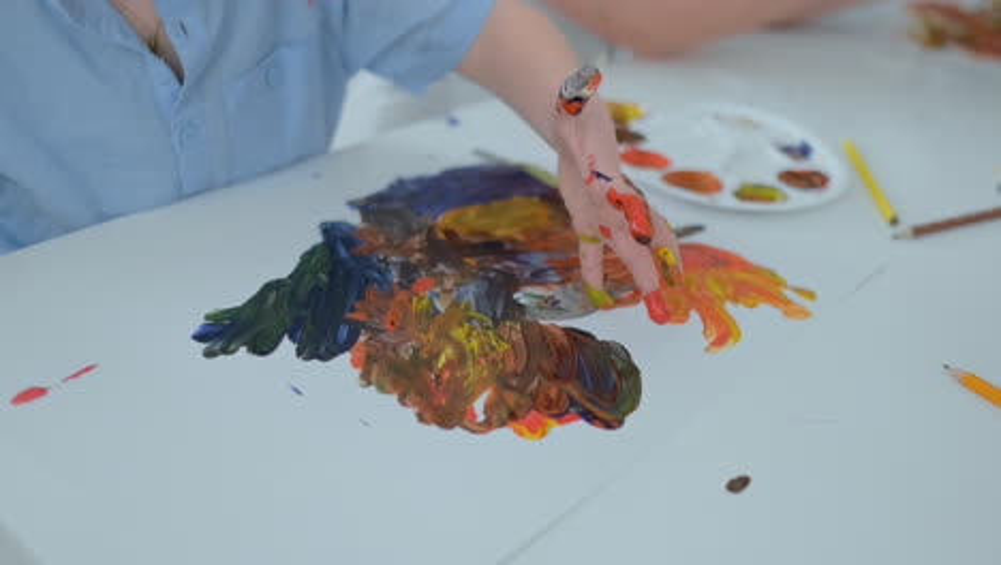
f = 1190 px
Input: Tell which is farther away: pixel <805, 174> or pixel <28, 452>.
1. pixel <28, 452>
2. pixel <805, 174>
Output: 2. pixel <805, 174>
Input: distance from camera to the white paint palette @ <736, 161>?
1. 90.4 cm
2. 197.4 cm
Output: 1. 90.4 cm
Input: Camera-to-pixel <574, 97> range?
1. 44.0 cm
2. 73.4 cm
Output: 2. 73.4 cm
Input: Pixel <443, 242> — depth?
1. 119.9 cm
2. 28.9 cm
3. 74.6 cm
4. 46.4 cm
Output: 3. 74.6 cm
